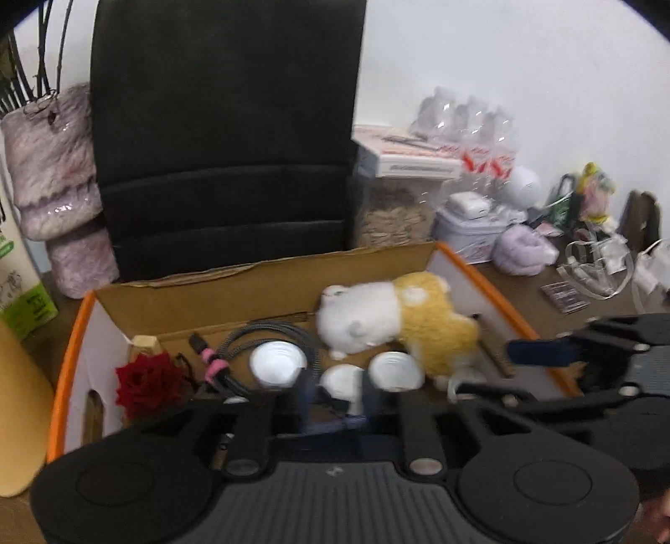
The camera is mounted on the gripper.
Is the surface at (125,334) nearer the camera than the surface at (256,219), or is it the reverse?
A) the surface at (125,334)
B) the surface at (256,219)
A)

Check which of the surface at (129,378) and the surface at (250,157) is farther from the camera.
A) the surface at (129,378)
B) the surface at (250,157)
B)

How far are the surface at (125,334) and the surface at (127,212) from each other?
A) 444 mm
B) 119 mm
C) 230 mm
B)

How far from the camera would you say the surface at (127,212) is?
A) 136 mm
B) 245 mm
B)

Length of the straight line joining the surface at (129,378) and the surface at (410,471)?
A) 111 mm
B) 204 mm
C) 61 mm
B)

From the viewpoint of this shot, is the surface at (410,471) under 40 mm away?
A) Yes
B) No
B)

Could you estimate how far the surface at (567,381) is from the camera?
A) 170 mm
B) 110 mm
A)

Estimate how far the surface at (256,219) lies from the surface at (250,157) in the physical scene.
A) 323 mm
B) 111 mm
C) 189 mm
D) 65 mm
D)

